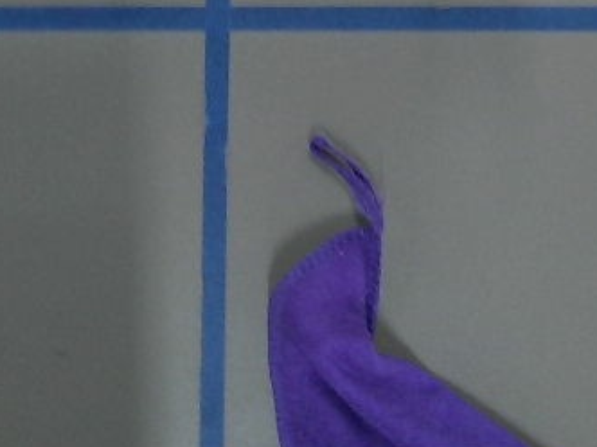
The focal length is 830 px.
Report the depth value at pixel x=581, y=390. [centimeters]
35.3 cm from the camera.

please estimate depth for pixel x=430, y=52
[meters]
0.335 m, roughly.

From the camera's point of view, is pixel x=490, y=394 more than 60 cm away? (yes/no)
no

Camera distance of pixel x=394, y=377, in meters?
Looks like 0.335 m.

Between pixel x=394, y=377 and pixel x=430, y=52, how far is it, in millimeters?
About 130 mm.

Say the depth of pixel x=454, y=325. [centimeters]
Approximately 34.9 cm.

